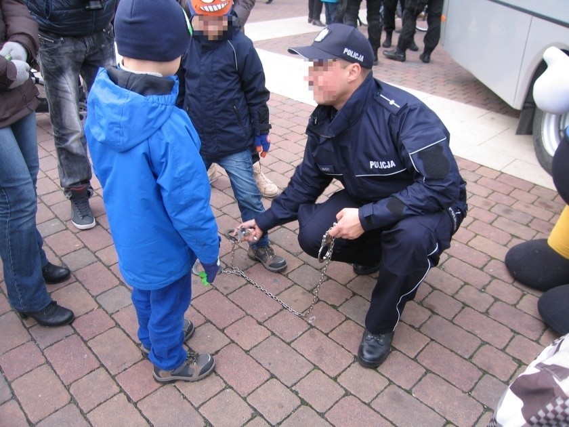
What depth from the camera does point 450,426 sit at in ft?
6.86

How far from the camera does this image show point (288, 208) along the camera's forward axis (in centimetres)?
270

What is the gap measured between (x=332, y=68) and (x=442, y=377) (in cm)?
155

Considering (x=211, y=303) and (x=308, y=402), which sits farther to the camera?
(x=211, y=303)

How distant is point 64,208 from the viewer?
359cm

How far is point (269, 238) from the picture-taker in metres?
3.34

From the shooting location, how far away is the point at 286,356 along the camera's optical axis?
7.93 feet

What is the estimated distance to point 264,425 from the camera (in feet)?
6.86

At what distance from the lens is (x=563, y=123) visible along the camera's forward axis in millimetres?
4242

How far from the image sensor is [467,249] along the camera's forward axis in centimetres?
324

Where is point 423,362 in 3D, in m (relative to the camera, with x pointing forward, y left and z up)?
(2.41, -0.69, -0.74)

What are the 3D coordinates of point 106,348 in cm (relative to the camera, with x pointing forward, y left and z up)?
(244, 90, -68)

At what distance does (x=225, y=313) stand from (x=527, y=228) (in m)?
2.25

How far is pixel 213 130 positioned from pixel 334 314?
4.05 ft

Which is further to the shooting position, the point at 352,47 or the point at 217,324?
the point at 217,324

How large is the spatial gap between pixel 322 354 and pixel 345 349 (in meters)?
0.12

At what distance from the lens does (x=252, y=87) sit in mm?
2689

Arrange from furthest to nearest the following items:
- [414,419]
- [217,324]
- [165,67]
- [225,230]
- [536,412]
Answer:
1. [225,230]
2. [217,324]
3. [414,419]
4. [165,67]
5. [536,412]

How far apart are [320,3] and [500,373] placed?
30.5ft

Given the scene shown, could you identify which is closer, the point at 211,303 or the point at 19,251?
the point at 19,251

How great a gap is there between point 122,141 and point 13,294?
1.29 m

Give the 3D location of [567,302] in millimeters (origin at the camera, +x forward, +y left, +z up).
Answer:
(2516, -1475, -463)

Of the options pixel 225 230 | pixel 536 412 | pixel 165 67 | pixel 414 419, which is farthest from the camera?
pixel 225 230
